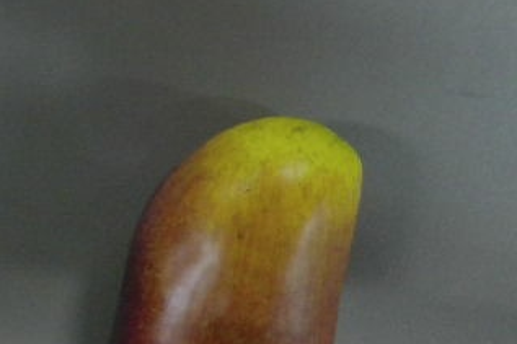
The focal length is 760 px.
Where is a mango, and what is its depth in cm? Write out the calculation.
Position in the image: (240, 253)
Edges: (121, 292), (334, 333)
Size in the image = √((334 - 121)² + (333 - 292)²) = 217 px
Actual size ≈ 5.6 cm
Distance from the camera = focal length × actual size / size in the image = 760 × 5.6 / 217 = 19.6 cm
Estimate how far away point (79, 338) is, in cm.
23.2
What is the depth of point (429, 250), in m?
0.23
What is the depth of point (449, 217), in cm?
22.8
